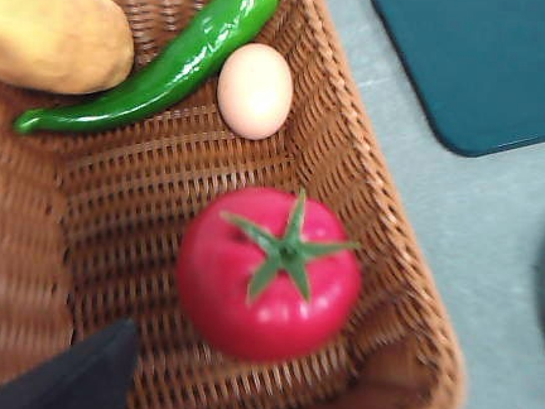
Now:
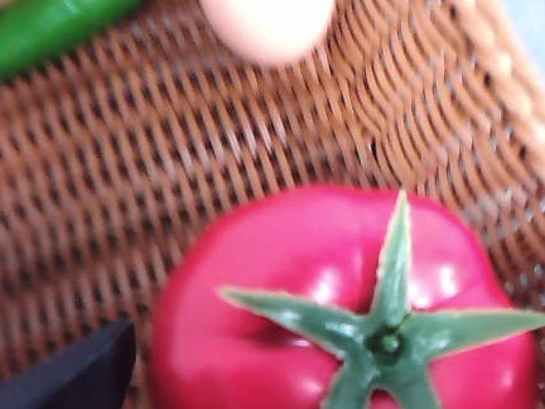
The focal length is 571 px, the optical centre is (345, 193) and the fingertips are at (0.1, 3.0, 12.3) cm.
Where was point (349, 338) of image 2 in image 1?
[273, 248]
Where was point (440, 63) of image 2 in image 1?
[339, 146]
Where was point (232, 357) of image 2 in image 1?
[222, 247]
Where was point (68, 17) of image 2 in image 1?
[145, 101]
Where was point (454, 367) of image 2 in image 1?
[317, 267]
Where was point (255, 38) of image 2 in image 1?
[244, 124]
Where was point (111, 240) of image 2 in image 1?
[150, 222]
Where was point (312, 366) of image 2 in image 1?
[255, 257]
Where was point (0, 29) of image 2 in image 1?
[108, 102]
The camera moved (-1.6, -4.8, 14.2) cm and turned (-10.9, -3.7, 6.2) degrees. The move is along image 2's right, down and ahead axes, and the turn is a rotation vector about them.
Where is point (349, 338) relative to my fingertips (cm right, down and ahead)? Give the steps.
Same point in image 1: (273, 248)
Lens distortion: small
Without the rotation = (273, 248) rotated by (10.9, 3.7, -6.2) degrees = (311, 145)
Parallax in y = 145 − 338 = -193 px
Pixels from centre = 145 − 193 = -48 px
Depth = (focal length × move down − pixels from centre × move ahead) ÷ parallax = (571 × (-4.8) − (-48) × 14.2) ÷ (-193) = (-2740.8 − (-681.6)) ÷ (-193) = -2059.2 ÷ (-193) = 10.7 cm
Right of the camera = (x − centre x) × depth ÷ focal length = (349 − 345) × 10.7 ÷ 571 = 0.1 cm
Down from the camera = (y − centre y) × depth ÷ focal length = (338 − 193) × 10.7 ÷ 571 = 2.7 cm
From the fingertips = (right, down, depth) − fingertips = (0.1, 2.7, 10.7) − (0.1, 3.0, 12.3) = (0.0, -0.3, -1.6) cm
Between the fingers? yes
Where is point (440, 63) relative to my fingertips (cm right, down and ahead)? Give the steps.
Same point in image 1: (339, 146)
Lens distortion: small
Without the rotation = (339, 146) rotated by (10.9, 3.7, -6.2) degrees = (365, 33)
Parallax in x = 365 − 440 = -75 px
Pixels from centre = 365 − 345 = 20 px
Depth = (focal length × move right − pixels from centre × move ahead) ÷ parallax = (571 × (-1.6) − 20 × 14.2) ÷ (-75) = (-913.6 − 284) ÷ (-75) = -1197.6 ÷ (-75) = 16.0 cm
Right of the camera = (x − centre x) × depth ÷ focal length = (440 − 345) × 16.0 ÷ 571 = 2.7 cm
Down from the camera = (y − centre y) × depth ÷ focal length = (63 − 193) × 16.0 ÷ 571 = -3.6 cm
From the fingertips = (right, down, depth) − fingertips = (2.7, -3.6, 16.0) − (0.1, 3.0, 12.3) = (2.6, -6.6, 3.7) cm
Between the fingers? no
